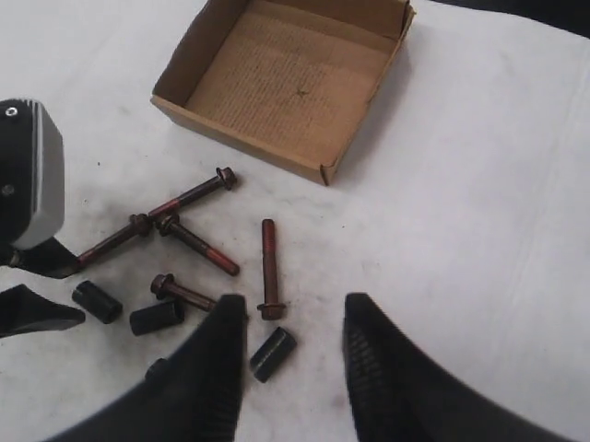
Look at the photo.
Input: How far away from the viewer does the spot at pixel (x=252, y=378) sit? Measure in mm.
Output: Around 314 millimetres.
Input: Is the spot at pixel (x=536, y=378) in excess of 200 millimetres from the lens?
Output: Yes.
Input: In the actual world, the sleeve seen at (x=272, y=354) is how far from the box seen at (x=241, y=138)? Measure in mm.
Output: Around 155 millimetres.
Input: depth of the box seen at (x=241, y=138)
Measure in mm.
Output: Around 333 millimetres.
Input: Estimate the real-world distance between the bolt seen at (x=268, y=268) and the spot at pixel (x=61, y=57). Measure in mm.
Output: Around 294 millimetres.
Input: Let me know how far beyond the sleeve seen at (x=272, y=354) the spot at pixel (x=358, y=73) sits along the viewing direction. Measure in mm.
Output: Around 71 millimetres.
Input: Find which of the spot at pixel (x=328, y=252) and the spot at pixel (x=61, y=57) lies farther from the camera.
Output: The spot at pixel (x=61, y=57).
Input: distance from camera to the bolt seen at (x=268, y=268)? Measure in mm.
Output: Around 328 millimetres.
